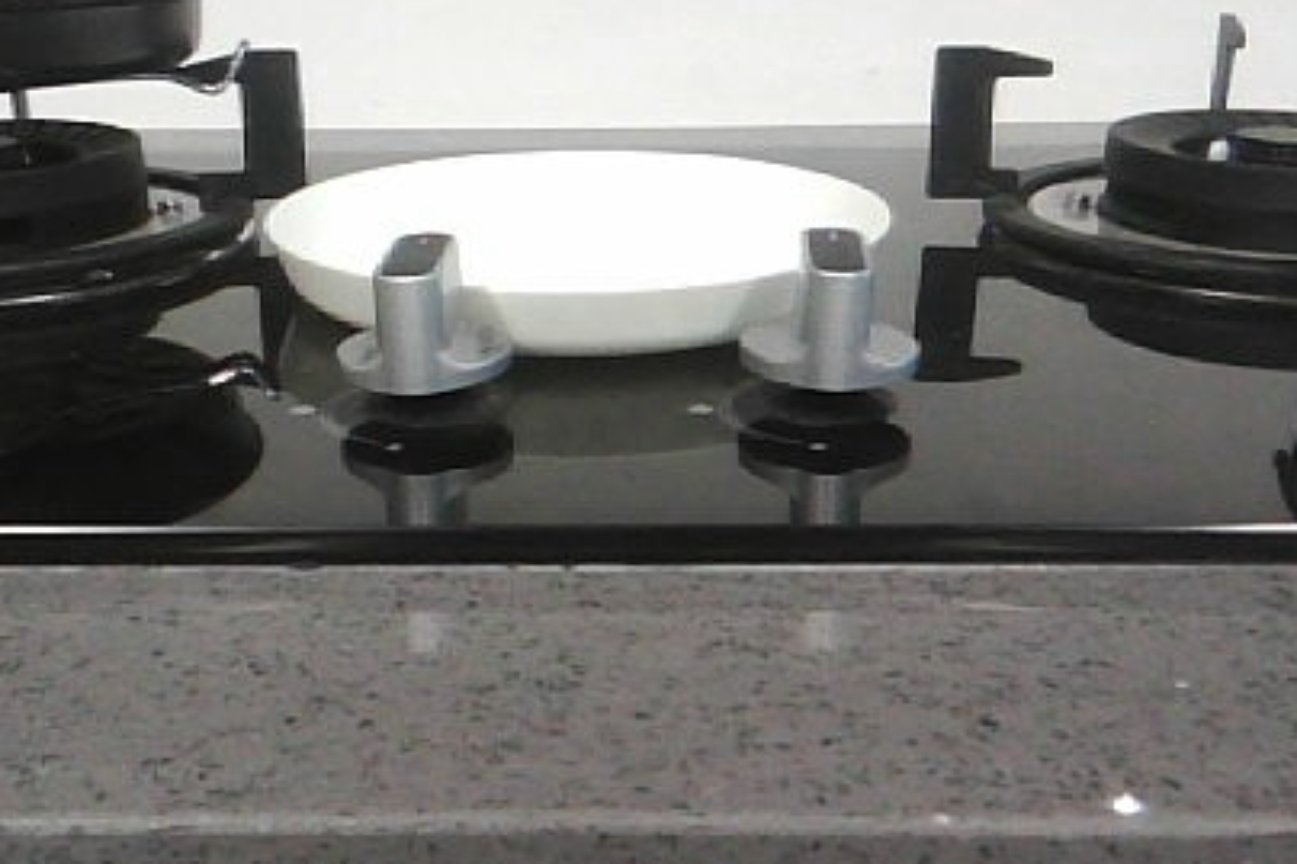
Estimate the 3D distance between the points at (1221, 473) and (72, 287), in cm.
62.7
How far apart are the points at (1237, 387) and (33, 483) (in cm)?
62.3
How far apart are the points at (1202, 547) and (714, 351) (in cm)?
13.8
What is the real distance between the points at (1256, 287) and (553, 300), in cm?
20.8
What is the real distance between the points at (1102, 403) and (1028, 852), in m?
0.649
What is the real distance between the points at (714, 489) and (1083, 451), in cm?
19.7
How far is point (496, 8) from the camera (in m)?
0.768
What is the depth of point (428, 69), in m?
0.778
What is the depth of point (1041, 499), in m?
0.853
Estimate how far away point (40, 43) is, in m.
0.456
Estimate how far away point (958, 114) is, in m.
0.528
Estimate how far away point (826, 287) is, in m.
0.340
